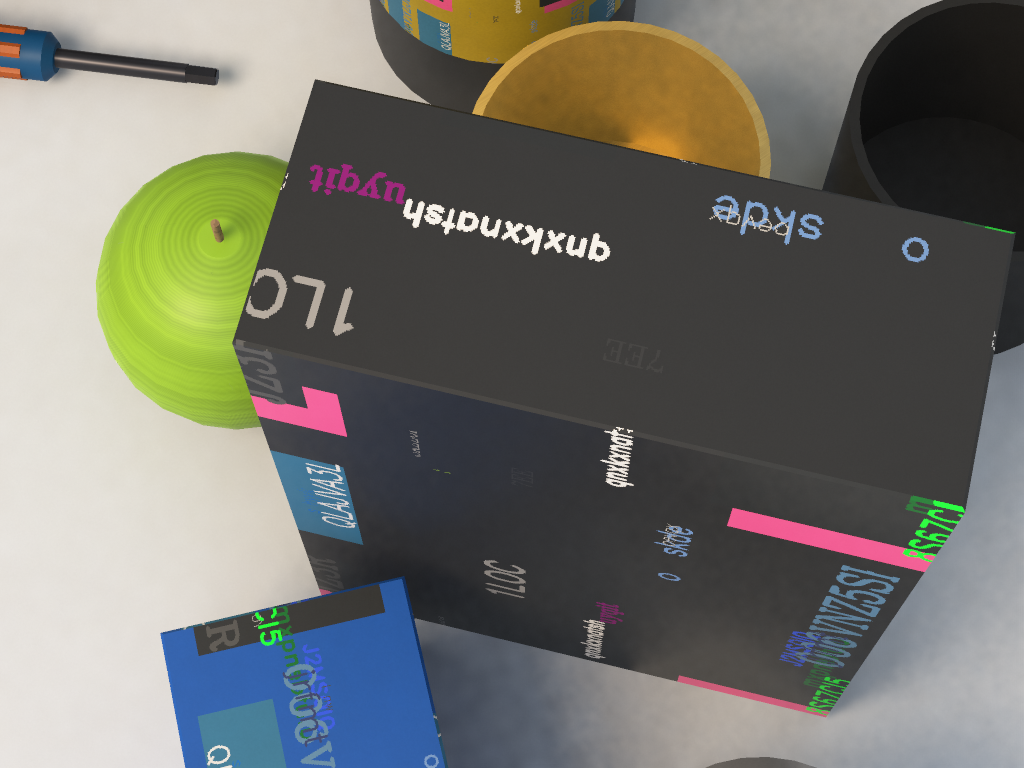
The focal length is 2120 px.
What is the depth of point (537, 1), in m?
0.62
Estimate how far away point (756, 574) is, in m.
0.50
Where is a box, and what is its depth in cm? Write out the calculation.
Pixel: (616, 392)
Edges: (238, 325), (969, 485)
Size in pixels = sqrt((969 - 238)^2 + (485 - 325)^2) = 748 px
Actual size ≈ 15.4 cm
Distance = focal length * actual size / size in pixels = 2120 * 15.4 / 748 = 43.6 cm
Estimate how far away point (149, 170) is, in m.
0.69
